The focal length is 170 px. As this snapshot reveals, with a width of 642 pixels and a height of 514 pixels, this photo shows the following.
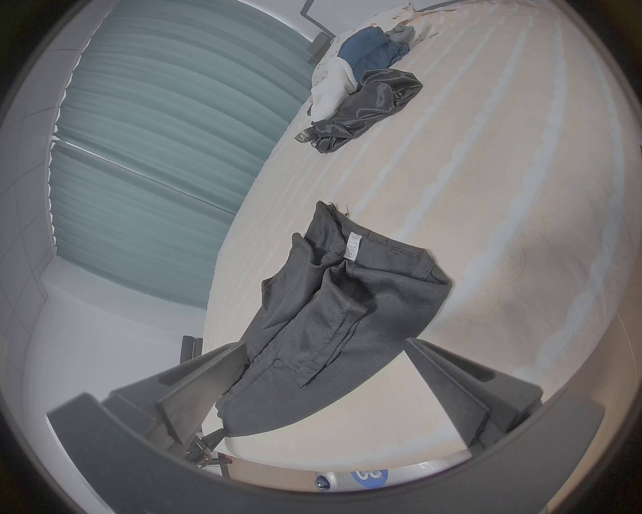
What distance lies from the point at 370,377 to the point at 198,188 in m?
1.87

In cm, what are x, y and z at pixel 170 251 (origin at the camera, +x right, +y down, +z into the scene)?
(-171.9, -6.9, 159.9)

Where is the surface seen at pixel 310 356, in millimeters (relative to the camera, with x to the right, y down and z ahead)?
(-11, 107, 171)

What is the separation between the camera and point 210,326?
83.5 cm

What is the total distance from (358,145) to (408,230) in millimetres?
202

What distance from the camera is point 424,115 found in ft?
0.56

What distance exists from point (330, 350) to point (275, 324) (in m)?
0.12

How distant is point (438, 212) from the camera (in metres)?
0.13

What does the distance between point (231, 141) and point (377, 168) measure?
5.144 ft

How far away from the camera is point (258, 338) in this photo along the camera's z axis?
0.954ft

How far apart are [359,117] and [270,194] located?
17.45 inches

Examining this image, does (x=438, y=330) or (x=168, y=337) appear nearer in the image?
(x=438, y=330)

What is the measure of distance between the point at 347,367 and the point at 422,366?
100mm

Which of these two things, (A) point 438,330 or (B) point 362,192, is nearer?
(A) point 438,330

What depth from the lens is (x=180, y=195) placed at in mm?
1326

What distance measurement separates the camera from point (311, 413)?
157mm

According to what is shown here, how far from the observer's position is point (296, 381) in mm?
182

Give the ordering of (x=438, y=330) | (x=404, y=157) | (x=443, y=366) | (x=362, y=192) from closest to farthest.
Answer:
(x=443, y=366) < (x=438, y=330) < (x=404, y=157) < (x=362, y=192)

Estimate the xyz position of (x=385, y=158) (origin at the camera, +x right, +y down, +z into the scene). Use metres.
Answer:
(0.088, -0.134, 0.207)

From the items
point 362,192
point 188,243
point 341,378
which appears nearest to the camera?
point 341,378

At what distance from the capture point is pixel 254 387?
0.831 feet

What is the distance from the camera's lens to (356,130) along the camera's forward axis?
27.0 cm

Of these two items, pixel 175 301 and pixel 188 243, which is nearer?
pixel 188 243
